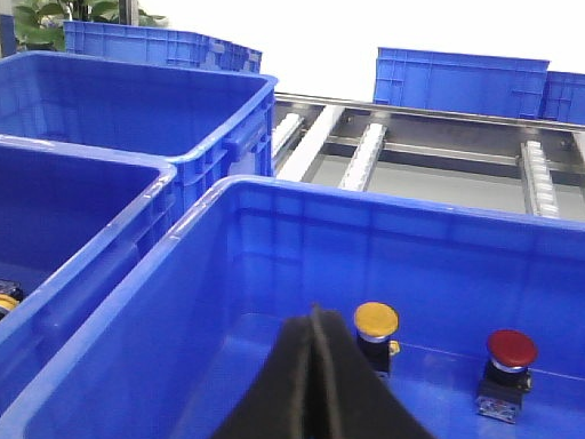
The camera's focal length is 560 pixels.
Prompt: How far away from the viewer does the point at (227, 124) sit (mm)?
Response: 606 mm

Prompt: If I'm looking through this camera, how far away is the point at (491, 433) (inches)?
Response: 17.7 in

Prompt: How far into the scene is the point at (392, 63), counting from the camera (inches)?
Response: 45.9 in

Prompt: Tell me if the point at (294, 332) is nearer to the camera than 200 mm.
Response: Yes

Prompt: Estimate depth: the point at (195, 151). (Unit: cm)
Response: 54.4 cm

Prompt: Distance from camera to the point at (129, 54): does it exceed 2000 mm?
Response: No

